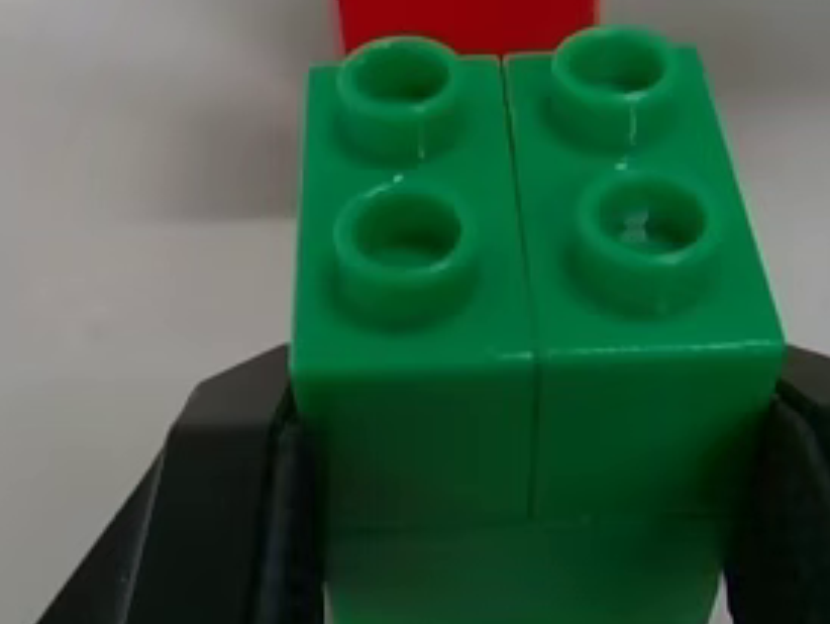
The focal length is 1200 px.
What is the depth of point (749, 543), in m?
0.086
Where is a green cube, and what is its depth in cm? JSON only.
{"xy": [658, 337], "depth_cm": 7.8}
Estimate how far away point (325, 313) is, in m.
0.082
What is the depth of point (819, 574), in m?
0.072
